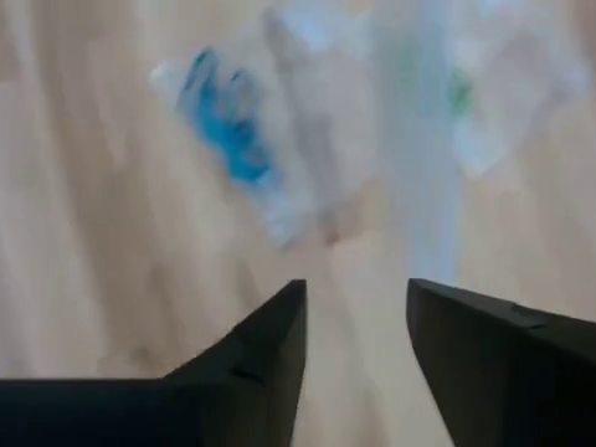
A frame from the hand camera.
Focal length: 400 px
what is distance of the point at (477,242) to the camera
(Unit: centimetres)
31.9 cm

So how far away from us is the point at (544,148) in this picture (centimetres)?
33.5 cm

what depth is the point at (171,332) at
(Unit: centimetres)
28.8 cm

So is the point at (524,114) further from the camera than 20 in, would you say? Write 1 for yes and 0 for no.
0

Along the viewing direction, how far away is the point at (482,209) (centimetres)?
32.3 cm

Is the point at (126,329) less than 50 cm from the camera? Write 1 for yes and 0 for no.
1

